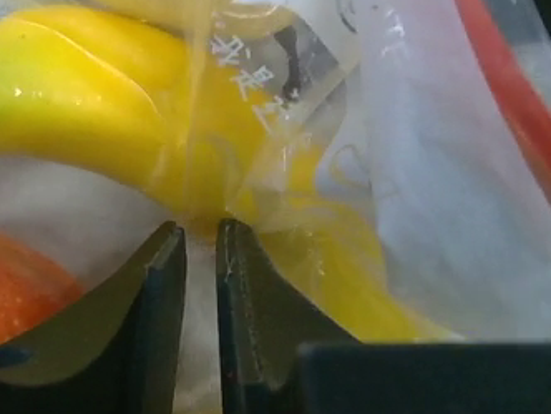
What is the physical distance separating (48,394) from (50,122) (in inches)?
4.19

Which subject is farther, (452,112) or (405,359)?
(452,112)

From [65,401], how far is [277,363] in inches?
1.19

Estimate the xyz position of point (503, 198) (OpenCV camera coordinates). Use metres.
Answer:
(0.034, -0.001, 0.100)

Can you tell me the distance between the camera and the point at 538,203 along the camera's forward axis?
96 mm

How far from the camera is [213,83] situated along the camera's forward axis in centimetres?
14.8

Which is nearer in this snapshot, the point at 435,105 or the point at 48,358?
the point at 48,358

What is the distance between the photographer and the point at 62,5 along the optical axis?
0.162 m

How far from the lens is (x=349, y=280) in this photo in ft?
0.506

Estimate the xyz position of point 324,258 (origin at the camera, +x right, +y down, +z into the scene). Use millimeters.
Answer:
(11, 12, 156)

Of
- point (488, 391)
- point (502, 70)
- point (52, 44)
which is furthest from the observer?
point (52, 44)

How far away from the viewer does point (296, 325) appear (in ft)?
0.285

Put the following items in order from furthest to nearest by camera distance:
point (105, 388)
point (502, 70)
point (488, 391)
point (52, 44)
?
point (52, 44) → point (502, 70) → point (105, 388) → point (488, 391)

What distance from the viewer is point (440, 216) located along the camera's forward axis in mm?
105

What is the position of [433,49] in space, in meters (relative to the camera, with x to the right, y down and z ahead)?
(0.024, -0.024, 0.099)

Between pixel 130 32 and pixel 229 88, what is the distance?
0.088 feet

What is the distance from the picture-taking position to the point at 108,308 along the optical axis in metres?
0.092

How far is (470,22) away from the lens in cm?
9.9

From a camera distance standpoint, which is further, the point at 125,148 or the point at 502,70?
the point at 125,148

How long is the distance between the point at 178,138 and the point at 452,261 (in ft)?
0.220

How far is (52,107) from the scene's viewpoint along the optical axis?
0.448ft

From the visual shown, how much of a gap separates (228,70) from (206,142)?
0.056 feet

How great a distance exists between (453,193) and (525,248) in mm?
18
